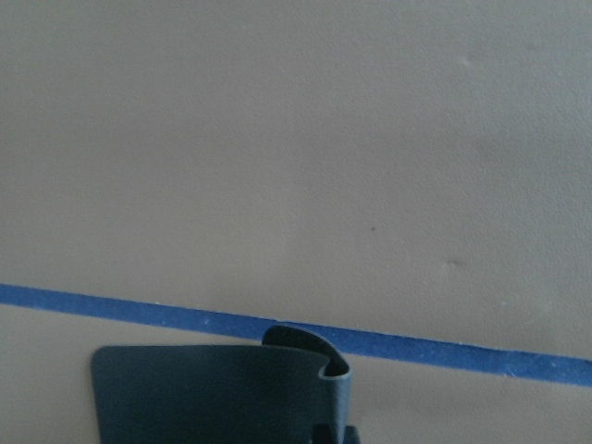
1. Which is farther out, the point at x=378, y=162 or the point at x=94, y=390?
the point at x=94, y=390
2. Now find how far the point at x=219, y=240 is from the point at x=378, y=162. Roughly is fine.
around 3 inches
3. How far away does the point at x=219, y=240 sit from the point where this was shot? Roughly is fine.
around 7 inches
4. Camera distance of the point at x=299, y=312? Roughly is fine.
around 7 inches
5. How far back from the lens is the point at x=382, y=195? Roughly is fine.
around 7 inches
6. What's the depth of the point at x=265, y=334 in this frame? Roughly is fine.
around 7 inches
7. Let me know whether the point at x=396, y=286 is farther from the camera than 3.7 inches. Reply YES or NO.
YES
